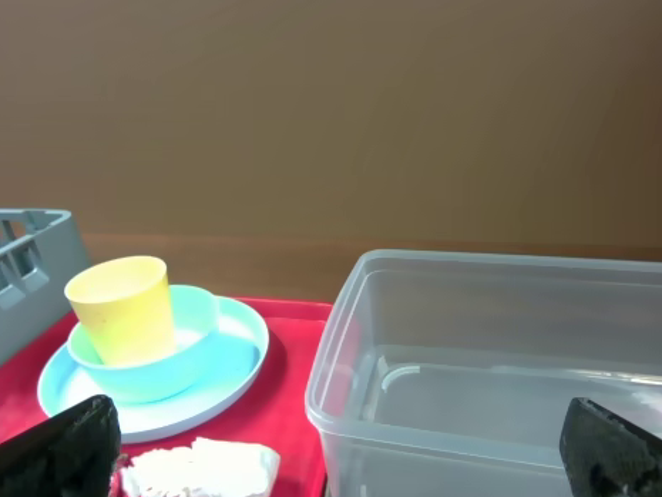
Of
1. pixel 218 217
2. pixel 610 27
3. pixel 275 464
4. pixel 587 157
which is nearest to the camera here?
pixel 275 464

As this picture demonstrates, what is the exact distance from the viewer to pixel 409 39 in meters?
0.527

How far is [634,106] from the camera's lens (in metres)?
0.507

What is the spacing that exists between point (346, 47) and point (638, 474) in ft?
1.801

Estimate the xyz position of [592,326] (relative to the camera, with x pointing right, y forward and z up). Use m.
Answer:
(0.197, 0.342, -0.059)

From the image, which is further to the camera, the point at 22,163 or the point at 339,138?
the point at 22,163

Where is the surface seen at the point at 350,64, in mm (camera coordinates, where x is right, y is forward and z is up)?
(24, 553, 220)

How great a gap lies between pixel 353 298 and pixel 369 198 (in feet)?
1.074

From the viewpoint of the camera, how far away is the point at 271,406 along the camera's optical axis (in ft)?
1.170

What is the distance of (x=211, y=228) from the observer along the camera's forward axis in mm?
686

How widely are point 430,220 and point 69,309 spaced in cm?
43.6

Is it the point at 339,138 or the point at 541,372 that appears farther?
the point at 339,138

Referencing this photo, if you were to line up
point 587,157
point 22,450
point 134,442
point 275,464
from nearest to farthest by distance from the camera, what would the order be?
1. point 22,450
2. point 275,464
3. point 134,442
4. point 587,157

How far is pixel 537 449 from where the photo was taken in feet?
0.671

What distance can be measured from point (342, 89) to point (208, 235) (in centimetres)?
29.0

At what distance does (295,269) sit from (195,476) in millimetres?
320

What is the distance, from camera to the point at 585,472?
85mm

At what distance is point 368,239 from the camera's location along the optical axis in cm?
64.0

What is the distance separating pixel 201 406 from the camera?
35.4 cm

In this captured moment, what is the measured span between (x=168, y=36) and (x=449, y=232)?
0.440 m

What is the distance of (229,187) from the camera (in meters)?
0.652

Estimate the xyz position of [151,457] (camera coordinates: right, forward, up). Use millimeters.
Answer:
(-110, 285, -129)

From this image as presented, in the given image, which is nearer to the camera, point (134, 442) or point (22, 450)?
point (22, 450)
